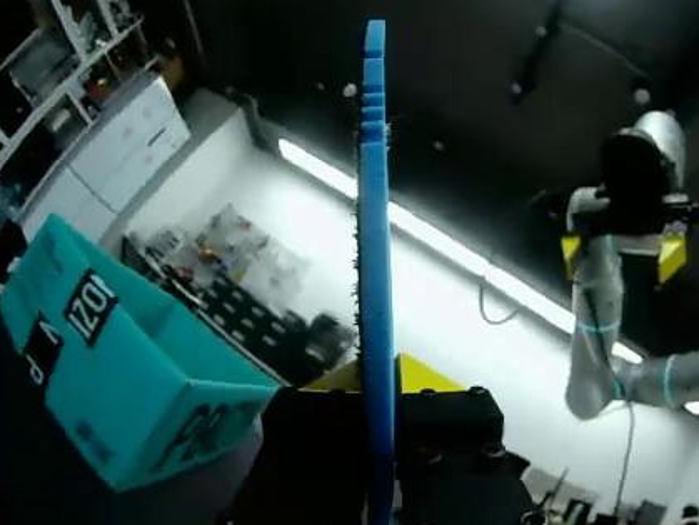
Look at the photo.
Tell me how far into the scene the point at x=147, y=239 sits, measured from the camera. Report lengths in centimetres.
About 327.6 cm.
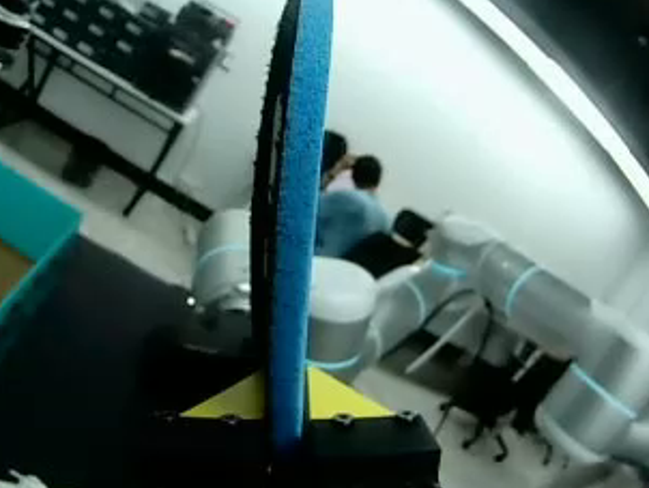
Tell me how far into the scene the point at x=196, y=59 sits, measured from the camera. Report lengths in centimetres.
About 250.1 cm.
